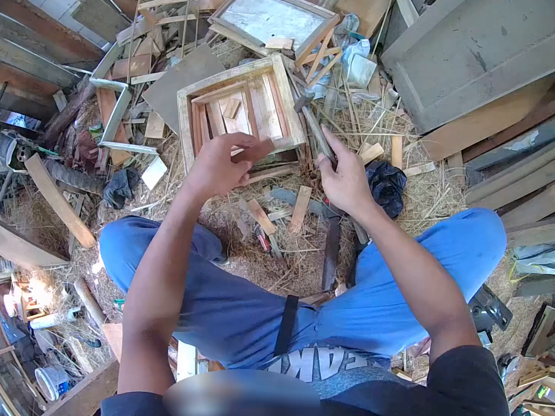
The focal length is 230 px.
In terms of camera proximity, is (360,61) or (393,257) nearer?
(393,257)

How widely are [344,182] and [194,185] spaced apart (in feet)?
0.70

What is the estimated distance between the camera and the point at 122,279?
298mm

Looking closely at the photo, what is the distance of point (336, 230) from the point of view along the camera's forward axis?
0.72 m

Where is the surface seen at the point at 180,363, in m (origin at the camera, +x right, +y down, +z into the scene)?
(-0.352, 0.555, 0.646)

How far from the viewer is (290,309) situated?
0.44 meters

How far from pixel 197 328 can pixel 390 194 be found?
2.047 feet

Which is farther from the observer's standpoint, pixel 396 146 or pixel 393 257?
pixel 396 146

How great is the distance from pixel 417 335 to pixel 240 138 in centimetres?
50.0

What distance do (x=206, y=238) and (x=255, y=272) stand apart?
0.24m

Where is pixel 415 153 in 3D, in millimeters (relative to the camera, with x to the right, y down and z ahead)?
(473, -189, 684)

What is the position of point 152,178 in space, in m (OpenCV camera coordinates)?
(-0.511, -0.121, 0.854)

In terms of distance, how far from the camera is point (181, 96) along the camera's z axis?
528mm

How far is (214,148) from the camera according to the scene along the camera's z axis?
0.32m

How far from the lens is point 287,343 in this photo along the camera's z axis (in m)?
0.39

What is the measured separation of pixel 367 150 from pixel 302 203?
10.53 inches

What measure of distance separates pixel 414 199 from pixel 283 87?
0.55 meters

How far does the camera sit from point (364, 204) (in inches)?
12.95

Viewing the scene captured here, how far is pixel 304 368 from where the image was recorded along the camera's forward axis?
270mm

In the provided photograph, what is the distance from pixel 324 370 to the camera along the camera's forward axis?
263mm
